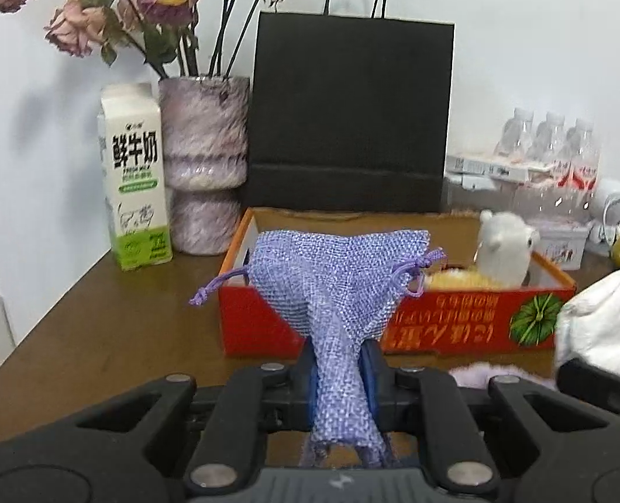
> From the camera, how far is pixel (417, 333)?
It's roughly 36.1 cm from the lens.
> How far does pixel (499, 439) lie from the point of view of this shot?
It's 8.0 cm away.
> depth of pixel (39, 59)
Depth: 58.5 cm.
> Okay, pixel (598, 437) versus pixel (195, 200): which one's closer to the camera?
Pretty sure it's pixel (598, 437).
